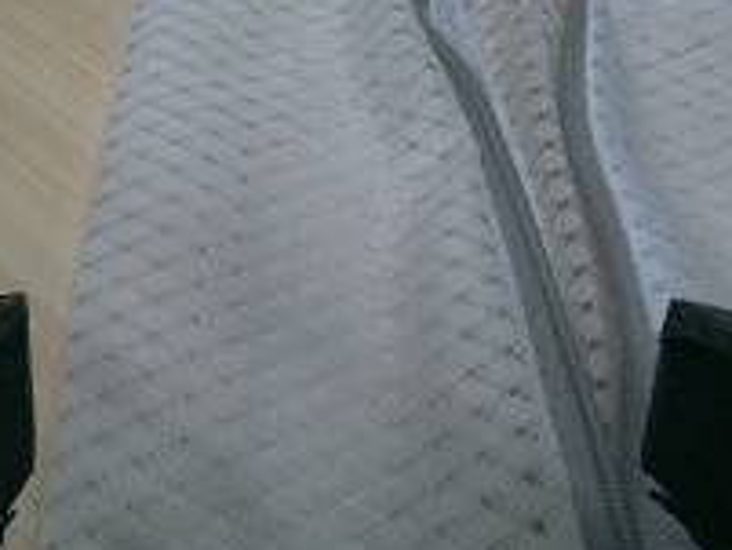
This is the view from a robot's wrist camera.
> How far from the camera would you say point (610, 500) is, in m?
From the viewpoint of this photo, point (610, 500) is 0.124 metres away.
> Find the depth of point (635, 420). I need it in m.
In this image, the depth of point (635, 420) is roughly 0.132 metres.
> how far apart point (620, 180) and point (635, 424)
I need it in m.
Measured point to point, point (620, 180) and point (635, 424) are 0.049 metres apart.
> Determine whether point (5, 271) is positioned farther from the camera than point (438, 111).
No.
> Can you tell how far point (620, 180) is from the camera, in m?
The camera is separated from point (620, 180) by 0.158 metres.
> What distance is point (635, 424) from the camera at, in m?
The photo places point (635, 424) at a depth of 0.132 metres.
> Can you tell how far point (227, 500) is from the camera, in m?
The distance between the lens and point (227, 500) is 0.117 metres.
